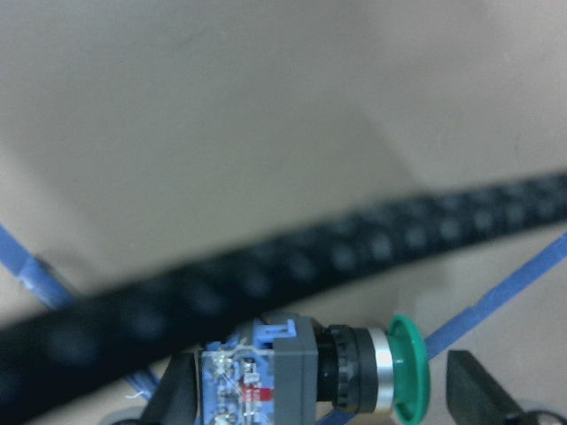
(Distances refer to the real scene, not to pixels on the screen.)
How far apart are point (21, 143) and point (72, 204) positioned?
0.026m

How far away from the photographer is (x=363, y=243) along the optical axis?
0.537ft

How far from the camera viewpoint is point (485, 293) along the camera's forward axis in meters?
0.175

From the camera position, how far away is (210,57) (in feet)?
0.467

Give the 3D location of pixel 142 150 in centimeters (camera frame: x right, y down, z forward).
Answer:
(-5.1, -2.3, 14.6)

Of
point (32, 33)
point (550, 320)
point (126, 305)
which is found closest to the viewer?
point (32, 33)

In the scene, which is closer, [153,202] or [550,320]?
[153,202]

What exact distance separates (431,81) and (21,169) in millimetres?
150

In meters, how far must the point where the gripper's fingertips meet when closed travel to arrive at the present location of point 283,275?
0.036

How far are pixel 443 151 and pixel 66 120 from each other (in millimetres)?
138

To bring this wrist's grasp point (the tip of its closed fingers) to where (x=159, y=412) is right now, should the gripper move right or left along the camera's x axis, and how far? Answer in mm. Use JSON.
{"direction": "left", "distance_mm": 46}

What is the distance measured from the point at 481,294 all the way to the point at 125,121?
0.157 metres

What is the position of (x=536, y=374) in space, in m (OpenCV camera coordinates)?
(0.114, 0.073, 0.187)

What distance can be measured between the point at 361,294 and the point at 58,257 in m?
0.117

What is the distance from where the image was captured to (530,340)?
18.2cm

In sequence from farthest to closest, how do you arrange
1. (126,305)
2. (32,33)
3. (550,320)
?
(550,320) > (126,305) > (32,33)

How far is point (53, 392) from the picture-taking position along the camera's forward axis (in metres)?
0.156

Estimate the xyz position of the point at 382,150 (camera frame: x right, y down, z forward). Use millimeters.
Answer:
(37, -24, 157)

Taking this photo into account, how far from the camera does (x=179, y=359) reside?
0.140 meters

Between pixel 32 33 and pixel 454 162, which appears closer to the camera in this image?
pixel 32 33

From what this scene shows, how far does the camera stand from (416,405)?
0.141 metres

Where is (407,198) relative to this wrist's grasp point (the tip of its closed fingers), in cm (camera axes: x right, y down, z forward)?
(3.6, -6.4, 0.2)

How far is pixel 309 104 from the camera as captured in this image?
0.150m

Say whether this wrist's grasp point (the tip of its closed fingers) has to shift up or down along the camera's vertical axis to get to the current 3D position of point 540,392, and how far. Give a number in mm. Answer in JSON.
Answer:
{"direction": "down", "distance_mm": 25}

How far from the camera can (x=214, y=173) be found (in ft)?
0.495

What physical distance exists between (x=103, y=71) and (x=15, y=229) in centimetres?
6.5

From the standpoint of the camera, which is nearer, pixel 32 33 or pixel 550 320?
pixel 32 33
